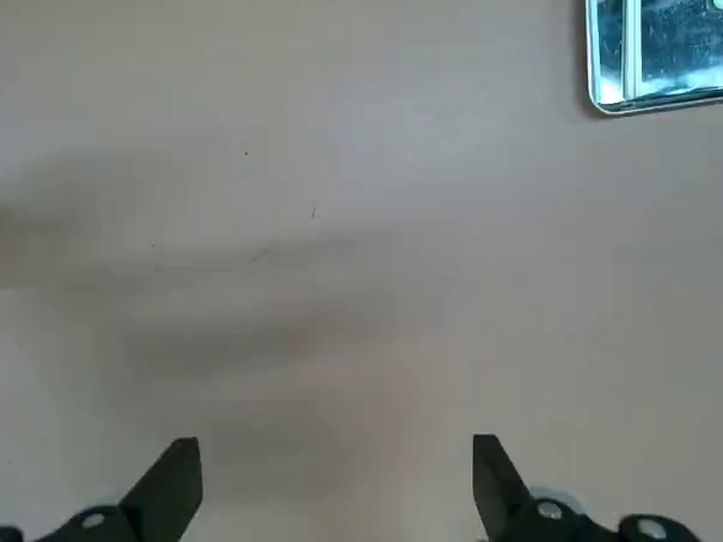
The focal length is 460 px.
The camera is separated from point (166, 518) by 5 inches.
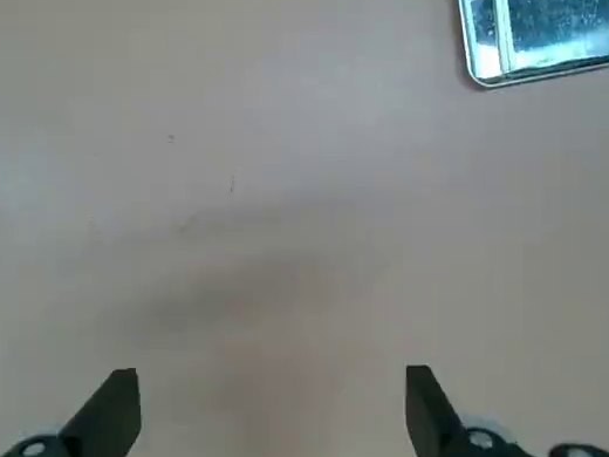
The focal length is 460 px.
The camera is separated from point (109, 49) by 22 inches.
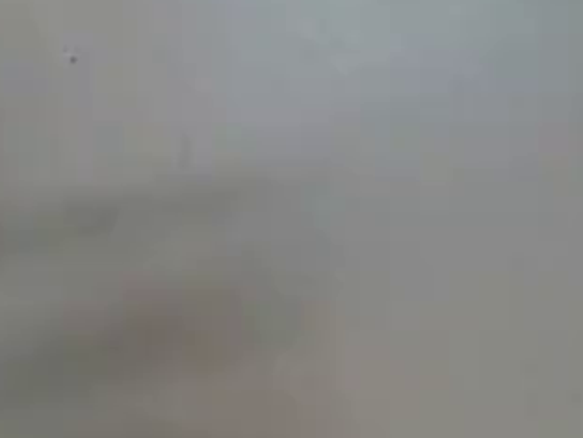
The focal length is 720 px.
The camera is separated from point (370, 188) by 20 inches.
